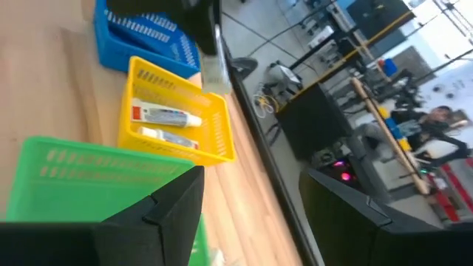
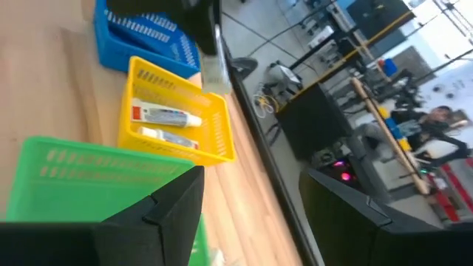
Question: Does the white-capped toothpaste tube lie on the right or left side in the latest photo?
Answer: left

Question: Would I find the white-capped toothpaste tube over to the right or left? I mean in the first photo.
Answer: left

